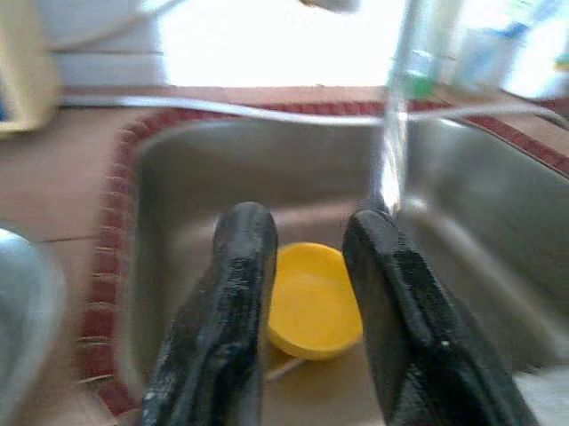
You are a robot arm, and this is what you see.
<question>Checking: how far is the spot at pixel <524, 336> from my camera right now? No need to be exact.</question>
<answer>15 inches</answer>
<question>How much more remote from the camera is the spot at pixel <227, 152> than the bowl at <312, 298>? No need to be exact.</question>
<answer>3 inches</answer>
<question>Please give distance of the spot at pixel <100, 66> from the bowl at <312, 298>. No need to be exact.</question>
<answer>13 inches</answer>
<question>Not the pixel distance, the real one: how far is the spot at pixel <423, 120> from the spot at pixel <227, 152>? No need to be exact.</question>
<answer>9 inches</answer>
